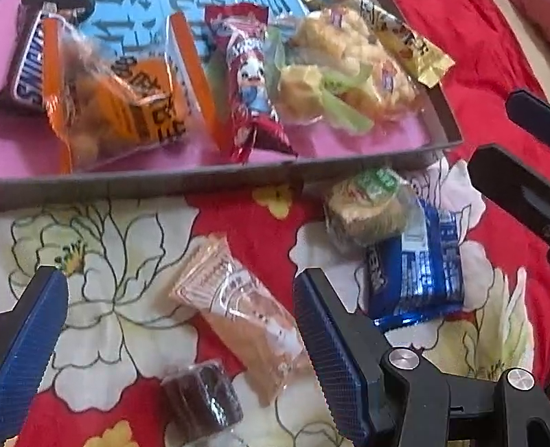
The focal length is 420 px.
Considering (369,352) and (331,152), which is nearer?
(369,352)

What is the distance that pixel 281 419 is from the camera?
0.178 meters

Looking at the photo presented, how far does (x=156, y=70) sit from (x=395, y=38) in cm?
17.0

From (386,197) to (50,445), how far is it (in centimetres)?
18.4

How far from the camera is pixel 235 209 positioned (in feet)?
0.655

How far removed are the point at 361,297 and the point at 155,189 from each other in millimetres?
122

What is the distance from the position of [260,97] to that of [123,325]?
0.114m

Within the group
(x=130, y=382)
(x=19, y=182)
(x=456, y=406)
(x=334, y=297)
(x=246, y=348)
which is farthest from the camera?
(x=246, y=348)

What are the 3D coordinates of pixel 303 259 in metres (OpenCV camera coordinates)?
(0.015, 0.018, 0.211)

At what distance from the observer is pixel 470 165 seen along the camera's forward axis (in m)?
0.145

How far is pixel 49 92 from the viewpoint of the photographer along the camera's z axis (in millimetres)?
144

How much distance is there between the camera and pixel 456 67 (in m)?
0.360

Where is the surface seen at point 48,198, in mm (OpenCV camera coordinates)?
(-89, -8, 151)

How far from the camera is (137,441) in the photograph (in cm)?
14.9

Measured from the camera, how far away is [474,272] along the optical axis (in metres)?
0.255

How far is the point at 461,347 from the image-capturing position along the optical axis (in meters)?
0.231

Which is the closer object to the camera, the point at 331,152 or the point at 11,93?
the point at 11,93

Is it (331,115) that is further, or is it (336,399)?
(331,115)

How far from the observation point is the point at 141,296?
0.559 feet

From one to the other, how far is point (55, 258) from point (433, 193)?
0.758 feet

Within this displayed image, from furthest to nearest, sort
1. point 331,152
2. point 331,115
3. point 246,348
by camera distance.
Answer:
point 331,152
point 331,115
point 246,348

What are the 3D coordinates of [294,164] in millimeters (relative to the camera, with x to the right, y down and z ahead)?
(9, -26, 188)

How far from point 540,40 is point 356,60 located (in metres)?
0.508
